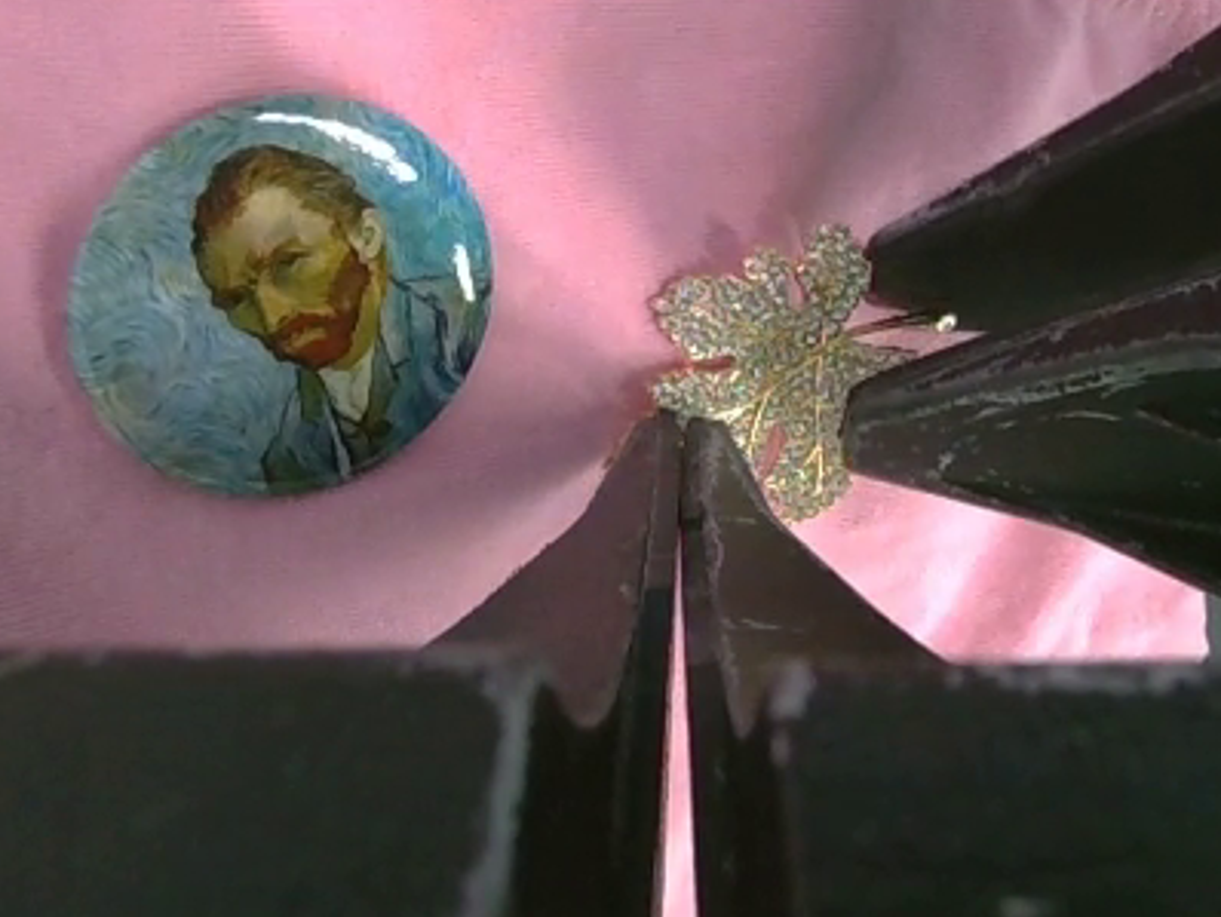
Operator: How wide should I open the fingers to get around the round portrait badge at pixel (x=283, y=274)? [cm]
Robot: roughly 4.3 centimeters
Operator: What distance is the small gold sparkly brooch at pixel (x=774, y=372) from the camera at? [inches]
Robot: roughly 6.2 inches
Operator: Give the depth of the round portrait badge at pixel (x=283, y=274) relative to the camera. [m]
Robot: roughly 0.123 meters
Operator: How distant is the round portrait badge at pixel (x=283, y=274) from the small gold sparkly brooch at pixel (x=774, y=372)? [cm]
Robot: roughly 6.4 centimeters
